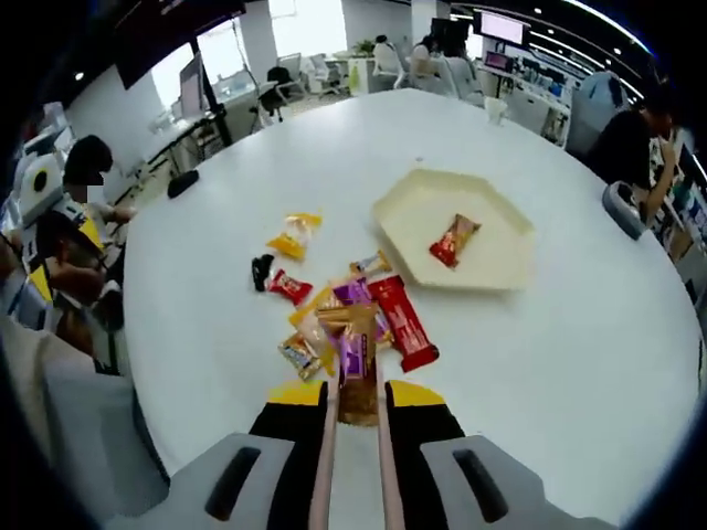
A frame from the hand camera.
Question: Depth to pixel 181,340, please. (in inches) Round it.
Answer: 9 in.

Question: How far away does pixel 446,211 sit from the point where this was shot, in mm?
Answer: 298 mm.

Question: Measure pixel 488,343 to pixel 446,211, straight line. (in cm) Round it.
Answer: 18 cm.

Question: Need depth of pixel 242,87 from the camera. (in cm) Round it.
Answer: 156 cm.

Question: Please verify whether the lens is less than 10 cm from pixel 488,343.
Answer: No.

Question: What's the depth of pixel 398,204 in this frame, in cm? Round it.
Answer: 30 cm.

